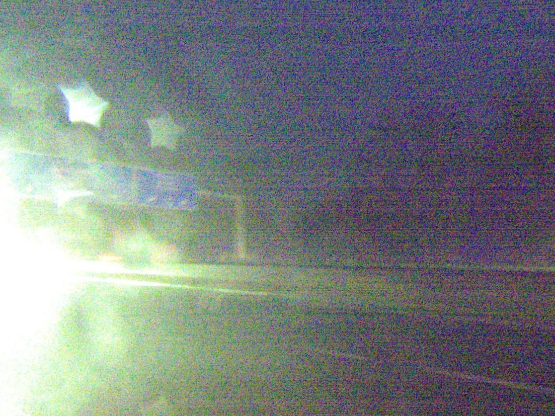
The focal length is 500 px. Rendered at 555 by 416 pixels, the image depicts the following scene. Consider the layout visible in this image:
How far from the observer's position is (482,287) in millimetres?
10067

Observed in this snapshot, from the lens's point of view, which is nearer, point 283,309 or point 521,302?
point 521,302

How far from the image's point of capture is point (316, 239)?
194 feet

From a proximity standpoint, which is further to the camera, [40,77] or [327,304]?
[327,304]

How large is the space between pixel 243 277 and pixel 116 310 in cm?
442

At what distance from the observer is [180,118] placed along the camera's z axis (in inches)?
80.7

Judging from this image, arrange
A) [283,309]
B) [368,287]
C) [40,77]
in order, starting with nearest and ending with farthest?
[40,77], [283,309], [368,287]

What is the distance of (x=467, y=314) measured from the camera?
9.89 meters

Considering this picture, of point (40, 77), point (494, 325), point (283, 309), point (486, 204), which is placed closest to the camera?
point (40, 77)

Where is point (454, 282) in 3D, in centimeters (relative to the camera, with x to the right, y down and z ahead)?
(380, 157, 1050)

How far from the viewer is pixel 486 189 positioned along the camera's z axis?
54423mm

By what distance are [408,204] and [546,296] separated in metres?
43.6

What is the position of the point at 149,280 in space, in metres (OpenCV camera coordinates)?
(-4.68, 2.63, 18.70)

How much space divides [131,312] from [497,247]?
166 ft

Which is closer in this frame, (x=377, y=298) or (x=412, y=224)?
(x=377, y=298)

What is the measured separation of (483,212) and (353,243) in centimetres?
1491

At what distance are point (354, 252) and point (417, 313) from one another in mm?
47198

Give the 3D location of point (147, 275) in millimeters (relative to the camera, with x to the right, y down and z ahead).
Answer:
(-4850, 2491, 19102)

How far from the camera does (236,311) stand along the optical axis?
10962 mm

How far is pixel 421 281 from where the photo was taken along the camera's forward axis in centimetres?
1100

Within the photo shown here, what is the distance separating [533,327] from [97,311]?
923cm

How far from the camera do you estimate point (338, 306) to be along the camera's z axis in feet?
37.8

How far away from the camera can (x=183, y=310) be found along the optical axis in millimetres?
11344
